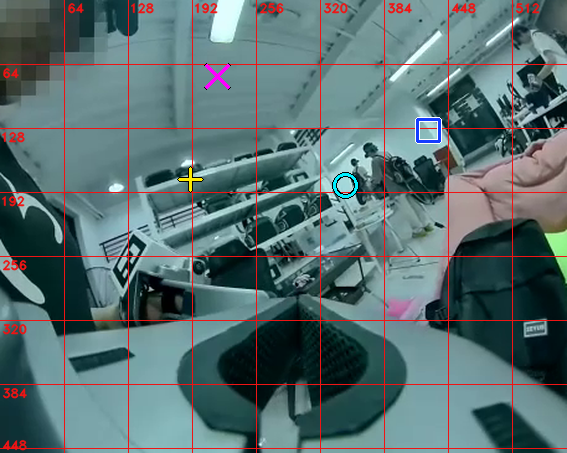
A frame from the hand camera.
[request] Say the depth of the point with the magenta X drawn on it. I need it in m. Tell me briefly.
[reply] Approximately 1.75 metres.
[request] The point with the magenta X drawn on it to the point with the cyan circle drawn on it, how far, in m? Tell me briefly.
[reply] Around 4.31 metres, point to point.
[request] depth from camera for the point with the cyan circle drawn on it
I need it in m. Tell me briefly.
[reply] That's 5.14 metres.
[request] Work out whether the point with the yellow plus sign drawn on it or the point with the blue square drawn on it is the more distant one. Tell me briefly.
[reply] It's the point with the blue square drawn on it.
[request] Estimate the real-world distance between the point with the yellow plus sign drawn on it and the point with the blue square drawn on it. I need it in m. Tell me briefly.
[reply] Best guess: 5.04 metres.
